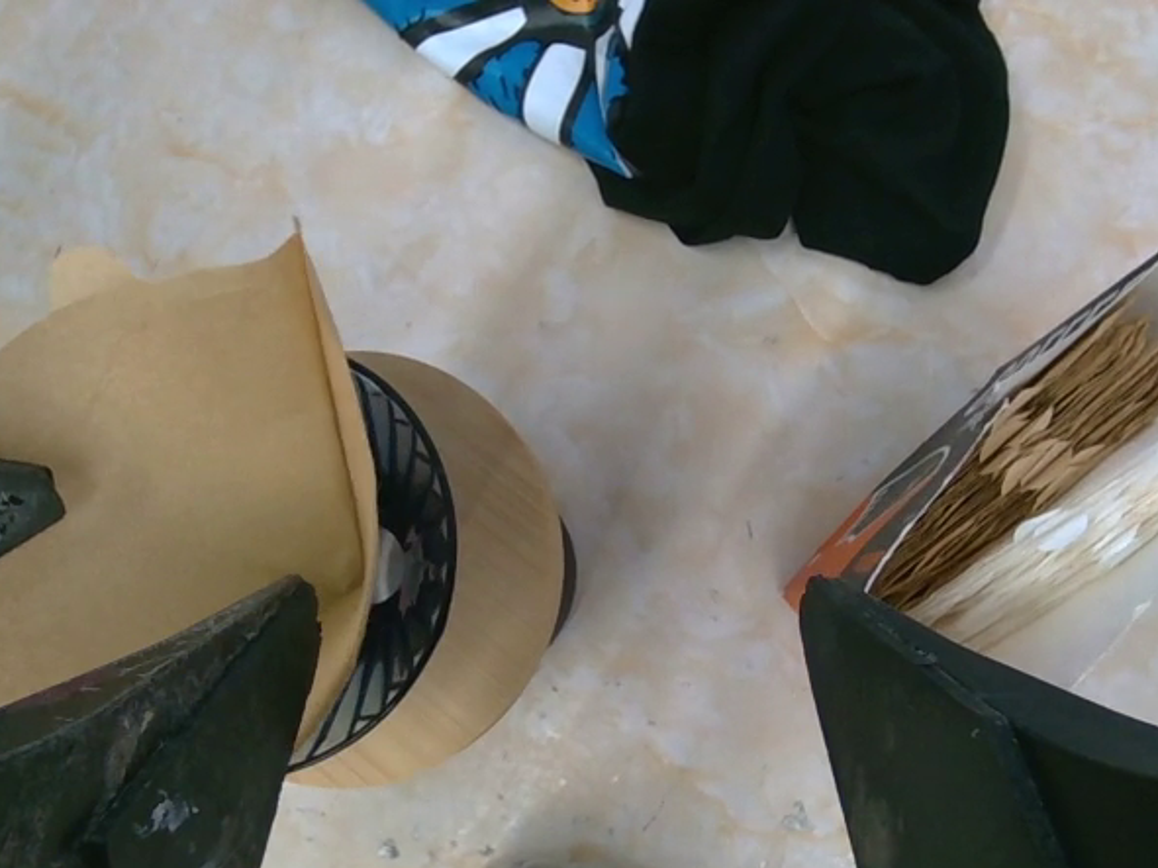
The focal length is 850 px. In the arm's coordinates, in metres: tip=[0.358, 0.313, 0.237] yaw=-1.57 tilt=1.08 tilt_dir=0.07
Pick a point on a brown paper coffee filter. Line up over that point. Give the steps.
Brown paper coffee filter: pixel (173, 392)
Spot straight below the gripper: (643, 629)
Error right in the picture ≈ -0.070 m
Error up in the picture ≈ 0.036 m
Picture right, in the arm's axes = (cos(yaw), sin(yaw)) = (cos(-1.57), sin(-1.57)) = (0.001, -1.000)
Picture up, in the arm's axes = (-sin(yaw), cos(yaw)) = (1.000, 0.001)
Move = error right × picture right + error up × picture up = -0.070 × (0.001, -1.000) + 0.036 × (1.000, 0.001) = (0.036, 0.070) m
Goal = tip + move = (0.358, 0.313) + (0.036, 0.070) = (0.394, 0.383) m
Distance to move = √(0.036² + 0.070²) = 0.079 m
Lined up before the move (within 0.02 m)? 0.079 ≥ 0.02, so no
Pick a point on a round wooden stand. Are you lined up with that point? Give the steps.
Round wooden stand: pixel (508, 606)
Spot straight below the gripper: (643, 629)
Error right in the picture ≈ -0.027 m
Error up in the picture ≈ 0.002 m
Picture right, in the arm's axes = (cos(yaw), sin(yaw)) = (cos(-1.57), sin(-1.57)) = (0.001, -1.000)
Picture up, in the arm's axes = (-sin(yaw), cos(yaw)) = (1.000, 0.001)
Move = error right × picture right + error up × picture up = -0.027 × (0.001, -1.000) + 0.002 × (1.000, 0.001) = (0.002, 0.027) m
Goal = tip + move = (0.358, 0.313) + (0.002, 0.027) = (0.360, 0.340) m
Distance to move = √(0.002² + 0.027²) = 0.027 m
Lined up (within 0.02 m)? 0.027 ≥ 0.02, so no
